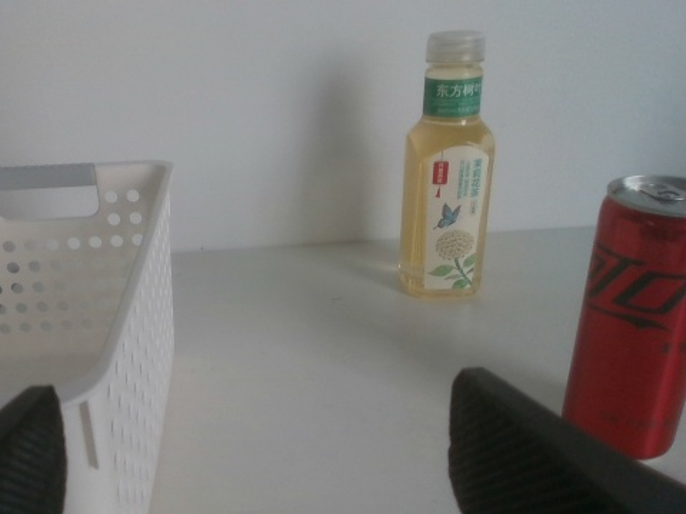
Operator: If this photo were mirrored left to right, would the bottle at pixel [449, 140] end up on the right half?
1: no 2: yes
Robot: 1
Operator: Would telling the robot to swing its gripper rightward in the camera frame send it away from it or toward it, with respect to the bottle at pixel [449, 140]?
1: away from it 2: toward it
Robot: 2
